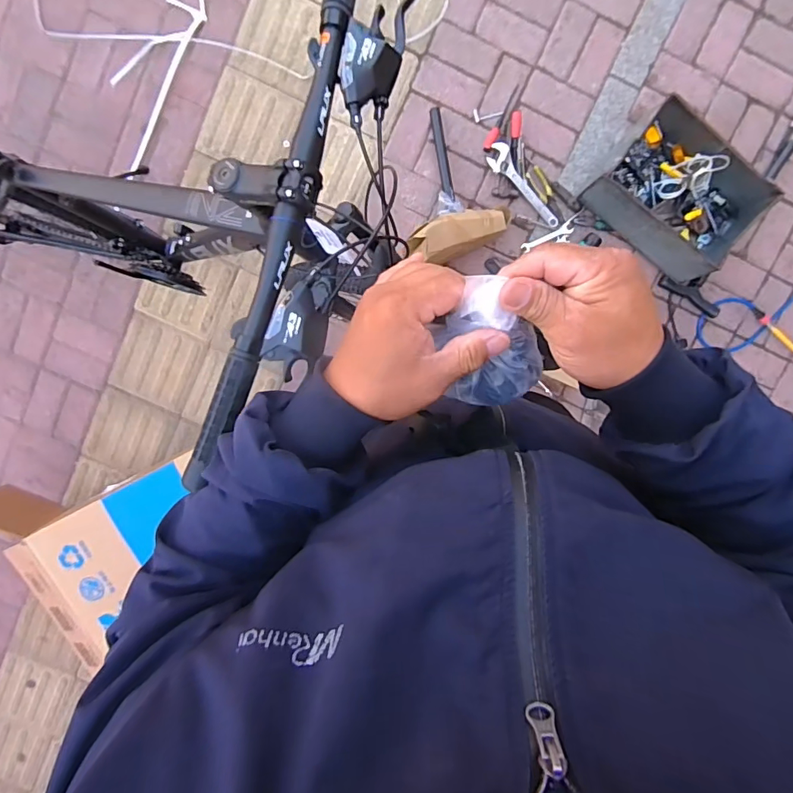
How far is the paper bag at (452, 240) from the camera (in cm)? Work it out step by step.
Opposite edges: (410, 255), (502, 209)
Actual span across the line of sight ≈ 29.2 cm
Span in the image = √((502 - 410)² + (255 - 209)²) = 103 px
Focal length ≈ 460 px
Distance = focal length × actual span / span in the image = 460 × 29.2 / 103 = 130.4 cm
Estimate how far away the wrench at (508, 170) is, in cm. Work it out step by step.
Opposite edges: (494, 142), (553, 229)
Actual span across the line of sight ≈ 30.0 cm
Span in the image = √((553 - 494)² + (229 - 142)²) = 105 px
Distance = focal length × actual span / span in the image = 460 × 30.0 / 105 = 131.4 cm
